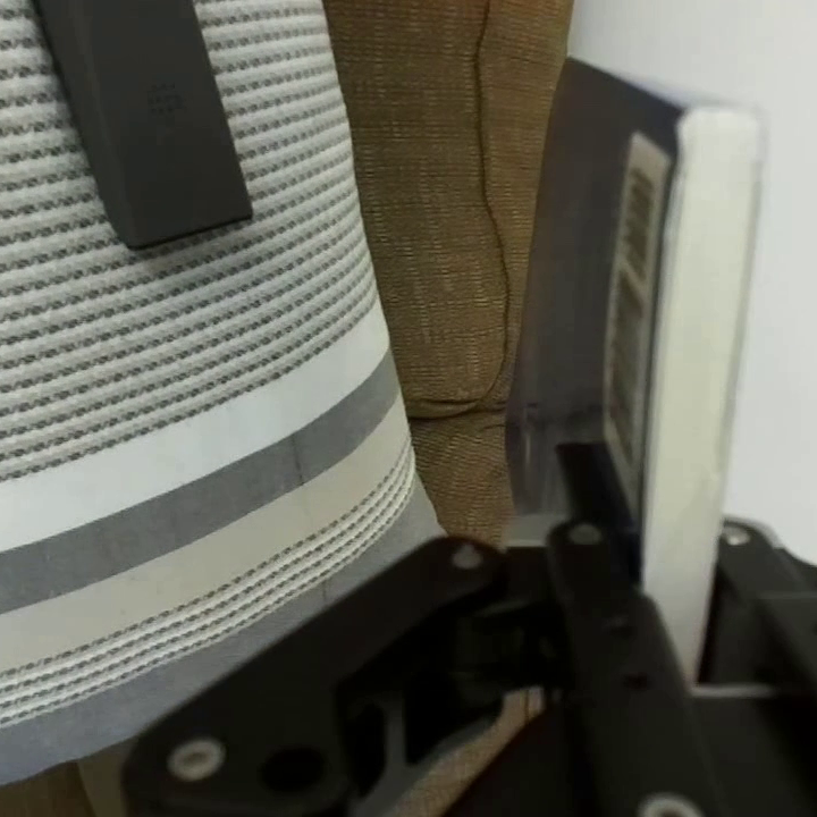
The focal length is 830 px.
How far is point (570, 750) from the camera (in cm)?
8.5
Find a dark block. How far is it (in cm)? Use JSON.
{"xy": [157, 126], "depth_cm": 24.9}
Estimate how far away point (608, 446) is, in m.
0.138
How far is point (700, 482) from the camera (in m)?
0.115
